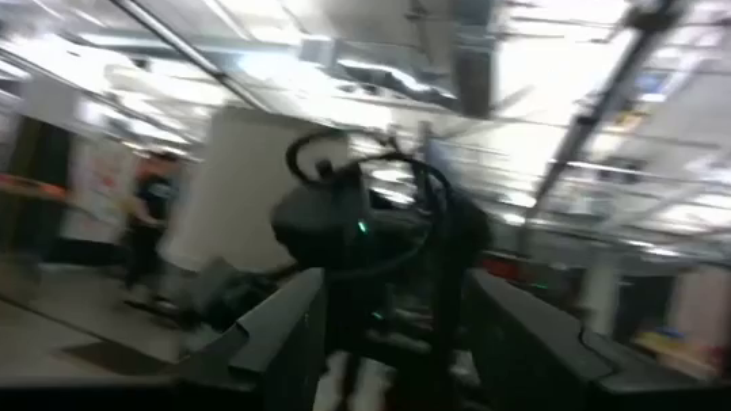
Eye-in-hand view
Given the point at x=522, y=320 and the point at x=705, y=229, return the one farther from the camera.
The point at x=705, y=229.
What's the camera's distance to the point at x=118, y=57? Report lengths in feet. No need to be exact.
15 feet.
Estimate the distance between the camera and the point at x=80, y=263. Report lengths in feet. No need to be exact.
16 feet.
